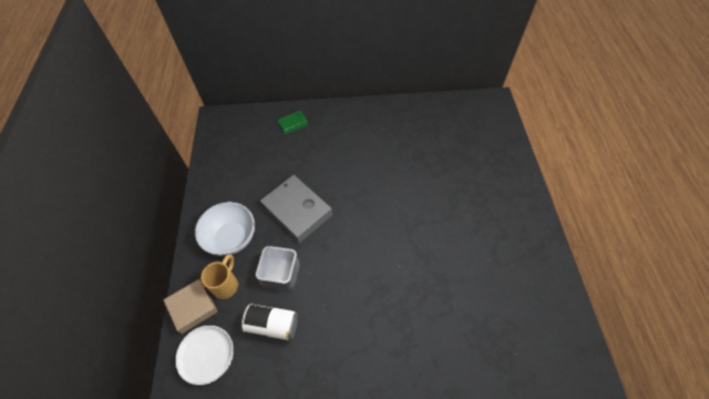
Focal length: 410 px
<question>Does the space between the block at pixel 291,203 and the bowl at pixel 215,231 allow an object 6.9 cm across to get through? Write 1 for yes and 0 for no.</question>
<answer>0</answer>
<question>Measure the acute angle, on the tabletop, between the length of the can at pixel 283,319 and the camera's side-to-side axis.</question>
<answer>~10 degrees.</answer>
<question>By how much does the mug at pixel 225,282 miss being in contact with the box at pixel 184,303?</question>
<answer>~1.0 cm.</answer>
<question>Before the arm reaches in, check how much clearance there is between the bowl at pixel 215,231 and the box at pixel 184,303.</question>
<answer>~7.0 cm.</answer>
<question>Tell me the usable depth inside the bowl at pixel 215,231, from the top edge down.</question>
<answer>~5.2 cm.</answer>
